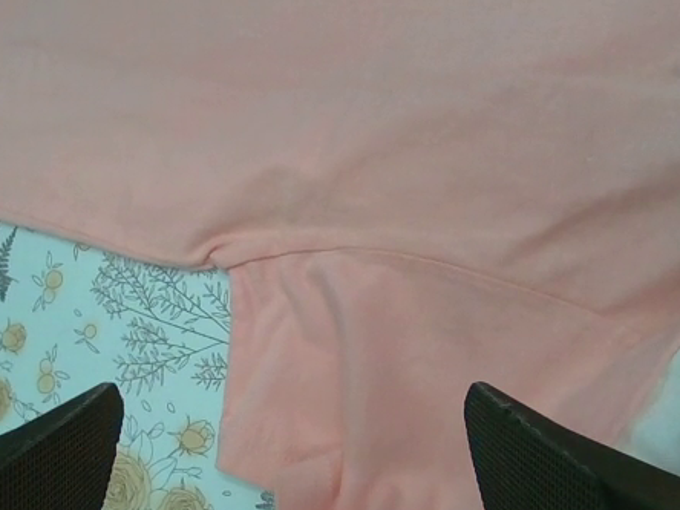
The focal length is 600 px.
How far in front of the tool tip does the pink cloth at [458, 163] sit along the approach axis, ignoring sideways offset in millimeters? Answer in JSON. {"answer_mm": 147}
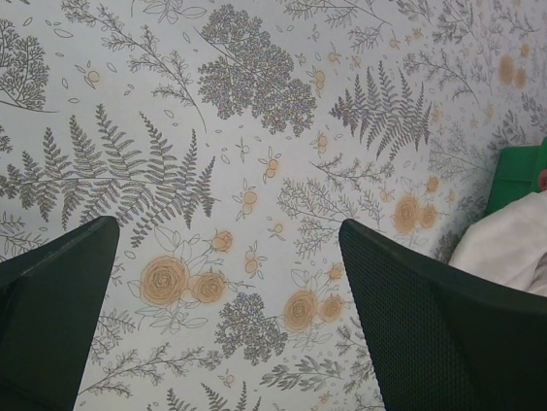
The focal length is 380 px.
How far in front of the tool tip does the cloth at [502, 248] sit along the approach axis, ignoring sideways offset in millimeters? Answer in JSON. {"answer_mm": 141}
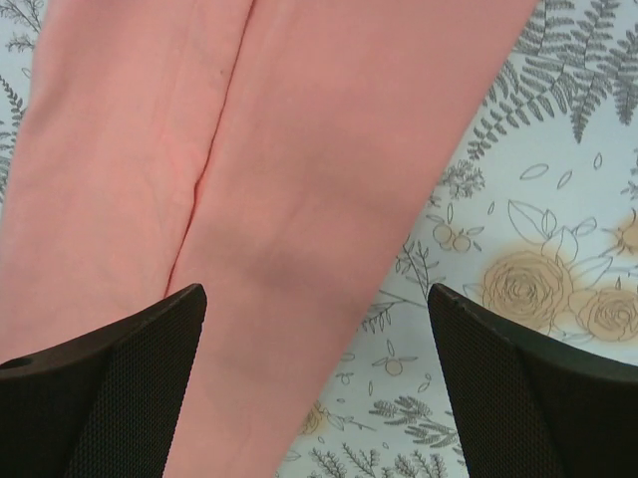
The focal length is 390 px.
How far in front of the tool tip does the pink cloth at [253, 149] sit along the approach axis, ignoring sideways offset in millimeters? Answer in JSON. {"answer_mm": 89}
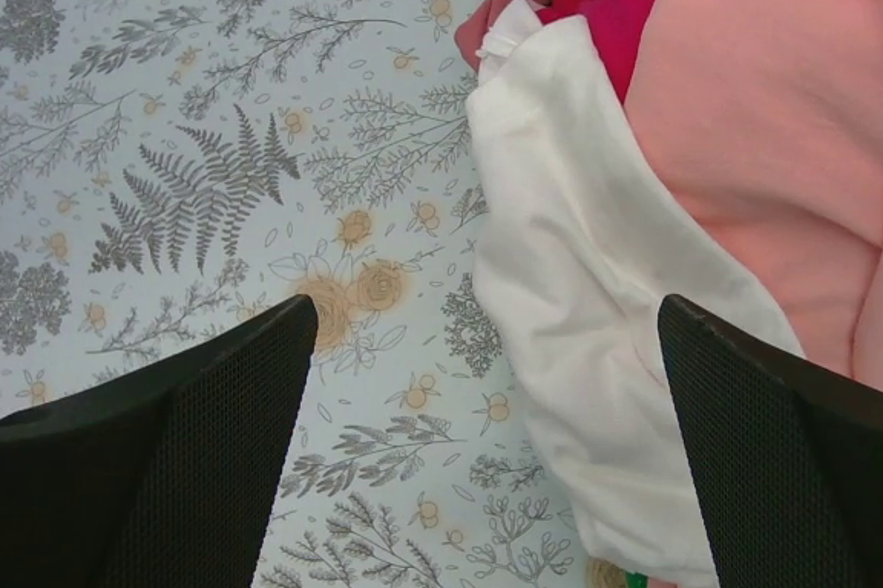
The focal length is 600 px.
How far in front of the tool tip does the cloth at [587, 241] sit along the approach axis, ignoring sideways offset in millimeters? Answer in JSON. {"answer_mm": 56}
